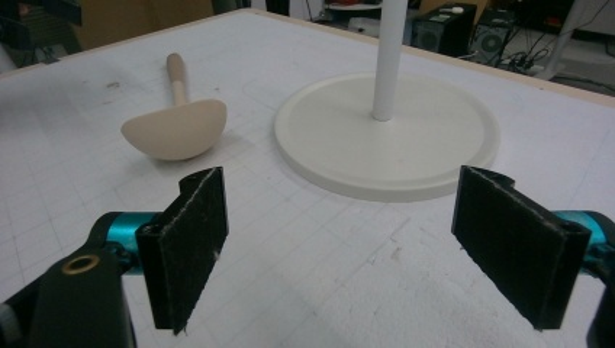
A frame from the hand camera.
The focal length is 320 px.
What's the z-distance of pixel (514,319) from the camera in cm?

16.1 cm.

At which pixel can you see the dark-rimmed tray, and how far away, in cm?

I can't see the dark-rimmed tray here.

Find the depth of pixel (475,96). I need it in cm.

32.0 cm.

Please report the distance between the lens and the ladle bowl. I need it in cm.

24.6 cm.

